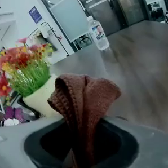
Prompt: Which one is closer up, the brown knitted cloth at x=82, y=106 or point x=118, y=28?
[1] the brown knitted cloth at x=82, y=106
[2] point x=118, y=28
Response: 1

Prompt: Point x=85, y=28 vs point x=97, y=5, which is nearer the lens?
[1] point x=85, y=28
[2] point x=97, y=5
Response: 2

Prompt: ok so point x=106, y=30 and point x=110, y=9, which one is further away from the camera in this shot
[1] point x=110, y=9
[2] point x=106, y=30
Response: 2

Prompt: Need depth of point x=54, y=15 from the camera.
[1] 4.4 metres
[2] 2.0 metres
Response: 2

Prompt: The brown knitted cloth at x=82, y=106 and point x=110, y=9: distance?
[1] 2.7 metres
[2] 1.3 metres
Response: 1

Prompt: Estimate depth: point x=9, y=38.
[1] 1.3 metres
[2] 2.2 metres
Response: 2

